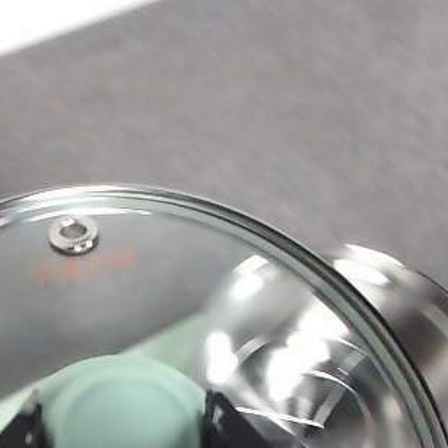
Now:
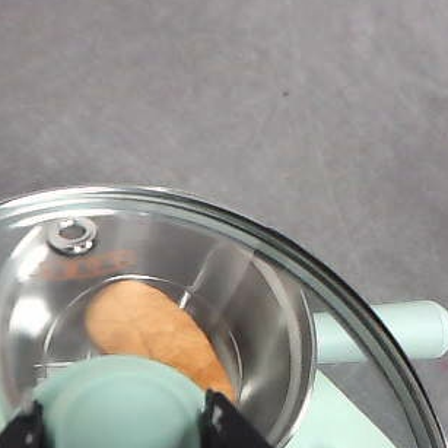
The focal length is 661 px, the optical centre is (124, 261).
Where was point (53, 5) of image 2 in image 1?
[218, 48]
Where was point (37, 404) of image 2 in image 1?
on the gripper
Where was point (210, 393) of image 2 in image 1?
on the gripper
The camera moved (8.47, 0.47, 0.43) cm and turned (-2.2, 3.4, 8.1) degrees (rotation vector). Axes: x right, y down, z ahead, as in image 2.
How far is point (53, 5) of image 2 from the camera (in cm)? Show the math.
In image 1: (218, 48)
Lens distortion: small
Without the rotation = (218, 48) rotated by (2.2, -3.4, -8.1) degrees = (146, 12)
Disparity in x = 146 - 53 = 93 px
Pixels from centre = 146 - 124 = 22 px
Depth = (focal length × move right - pixels from centre × move ahead) / disparity = (661 × 8.47 - 22 × 0.43) / 93 = (5598.67 - 9.46) / 93 = 5589.21 / 93 = 60.1 cm
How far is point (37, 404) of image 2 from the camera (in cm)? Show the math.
In image 1: it moves with the camera, so can't triangulate
Depth ≈ 11.7 cm
